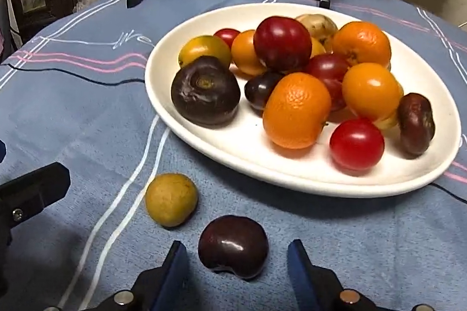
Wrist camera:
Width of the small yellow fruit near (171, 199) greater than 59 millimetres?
Nope
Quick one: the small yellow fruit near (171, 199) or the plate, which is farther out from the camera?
The plate
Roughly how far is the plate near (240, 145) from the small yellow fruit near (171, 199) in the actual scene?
About 59 millimetres
